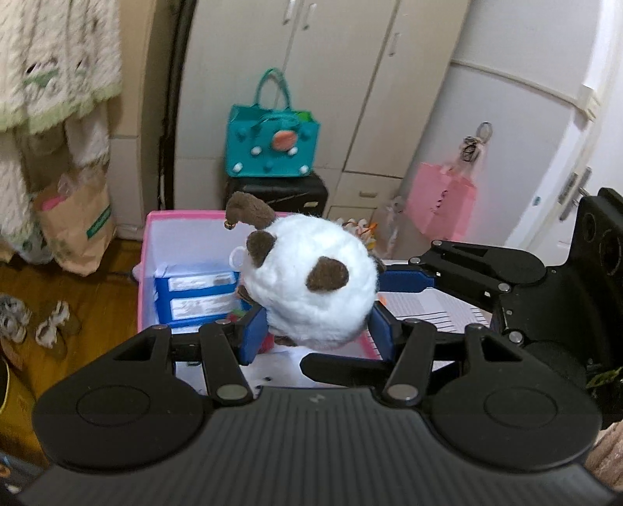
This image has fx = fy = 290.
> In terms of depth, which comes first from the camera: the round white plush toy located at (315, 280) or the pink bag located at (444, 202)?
The round white plush toy
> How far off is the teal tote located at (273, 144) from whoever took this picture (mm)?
860 millimeters
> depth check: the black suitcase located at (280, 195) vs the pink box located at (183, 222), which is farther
The black suitcase
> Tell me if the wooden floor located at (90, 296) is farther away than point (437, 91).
No
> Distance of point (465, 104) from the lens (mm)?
1009 millimeters
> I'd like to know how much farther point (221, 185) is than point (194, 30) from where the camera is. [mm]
413 millimeters
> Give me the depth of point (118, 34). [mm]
596 millimeters
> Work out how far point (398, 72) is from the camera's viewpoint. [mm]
1007 millimeters
